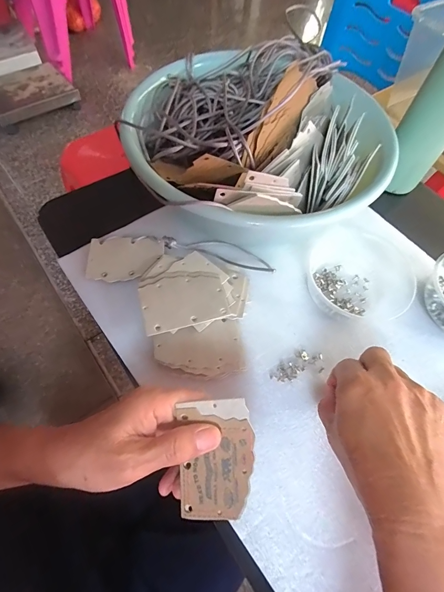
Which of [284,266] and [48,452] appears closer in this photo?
[48,452]

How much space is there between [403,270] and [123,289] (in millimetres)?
327

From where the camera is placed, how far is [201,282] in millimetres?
329

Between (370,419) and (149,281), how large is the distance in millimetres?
233

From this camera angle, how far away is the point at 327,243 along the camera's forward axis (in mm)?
375

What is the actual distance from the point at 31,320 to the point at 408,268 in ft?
3.797

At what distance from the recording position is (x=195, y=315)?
31.3cm

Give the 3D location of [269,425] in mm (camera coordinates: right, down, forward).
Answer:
(44, 121, 294)

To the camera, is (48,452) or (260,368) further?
(260,368)

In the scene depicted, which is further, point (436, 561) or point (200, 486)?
point (200, 486)

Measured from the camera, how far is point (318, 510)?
26.4cm

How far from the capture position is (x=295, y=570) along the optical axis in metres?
0.245

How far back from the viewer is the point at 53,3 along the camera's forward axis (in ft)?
5.055

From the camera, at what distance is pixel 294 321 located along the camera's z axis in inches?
13.68

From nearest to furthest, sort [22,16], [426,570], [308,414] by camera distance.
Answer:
[426,570] < [308,414] < [22,16]

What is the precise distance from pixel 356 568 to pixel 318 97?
1.554ft

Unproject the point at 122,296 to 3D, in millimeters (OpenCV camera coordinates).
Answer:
(-107, 0, 337)

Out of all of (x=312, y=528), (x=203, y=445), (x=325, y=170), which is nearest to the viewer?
(x=203, y=445)

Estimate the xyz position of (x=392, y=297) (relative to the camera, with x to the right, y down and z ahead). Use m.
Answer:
(0.199, 0.002, 0.366)

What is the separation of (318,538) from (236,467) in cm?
10.3

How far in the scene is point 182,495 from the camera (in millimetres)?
231

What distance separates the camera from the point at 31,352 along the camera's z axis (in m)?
1.063

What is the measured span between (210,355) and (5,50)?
2.095m
